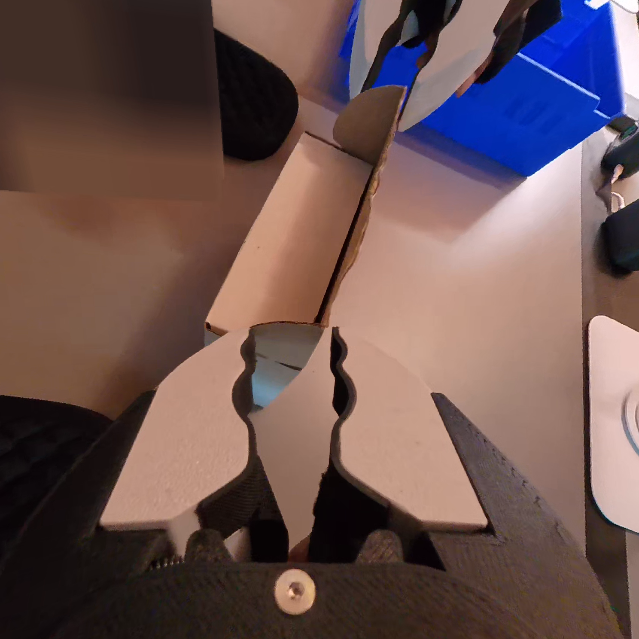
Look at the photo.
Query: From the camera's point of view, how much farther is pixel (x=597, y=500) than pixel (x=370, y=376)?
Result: Approx. 8.9 inches
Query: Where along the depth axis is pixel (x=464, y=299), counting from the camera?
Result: Approx. 14.7 inches
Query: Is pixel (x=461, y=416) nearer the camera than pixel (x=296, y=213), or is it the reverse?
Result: Pixel (x=461, y=416)
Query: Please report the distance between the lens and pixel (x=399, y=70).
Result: Approx. 16.0 inches
